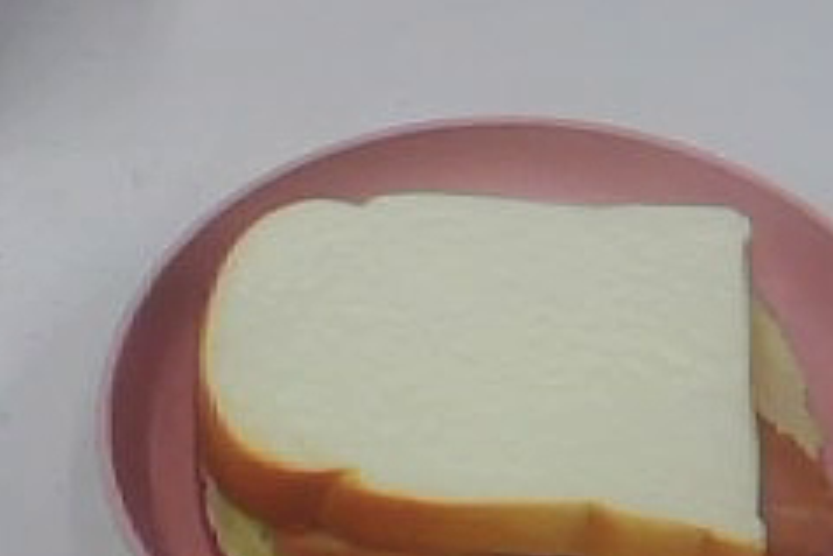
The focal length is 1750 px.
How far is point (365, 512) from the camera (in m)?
0.393
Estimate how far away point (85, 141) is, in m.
0.547
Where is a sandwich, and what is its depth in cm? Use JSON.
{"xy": [509, 431], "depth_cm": 39.6}
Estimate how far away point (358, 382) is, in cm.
40.4
